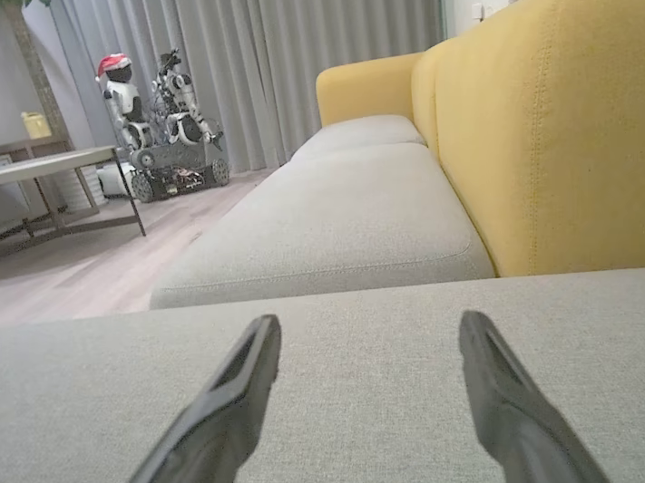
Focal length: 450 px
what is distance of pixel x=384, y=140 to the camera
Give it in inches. 69.6 in.
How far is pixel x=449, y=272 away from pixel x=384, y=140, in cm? 120.2 cm.
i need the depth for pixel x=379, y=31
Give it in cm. 352.6 cm.
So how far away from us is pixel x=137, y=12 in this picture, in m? 3.736 m.
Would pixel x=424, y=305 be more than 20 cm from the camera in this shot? Yep.
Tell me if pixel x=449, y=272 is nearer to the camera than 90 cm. Yep.
